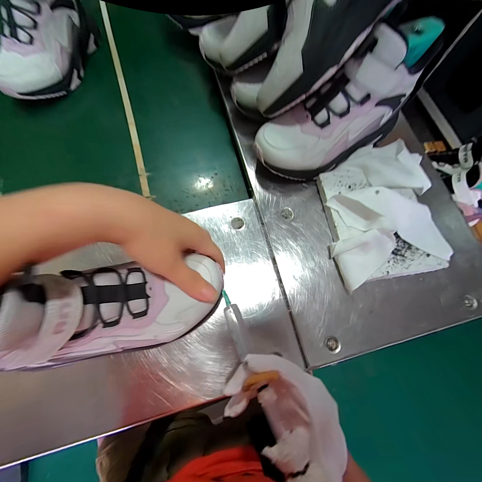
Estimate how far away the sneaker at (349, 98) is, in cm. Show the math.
Edge pixels: (274, 173), (444, 22)
True size parallel to the image plane ≈ 29.7 cm
Apparent size = sqrt((444 - 274)^2 + (173 - 22)^2) = 227 px
Focal length ≈ 230 px
Depth = focal length * true size / apparent size = 230 * 29.7 / 227 = 30.1 cm
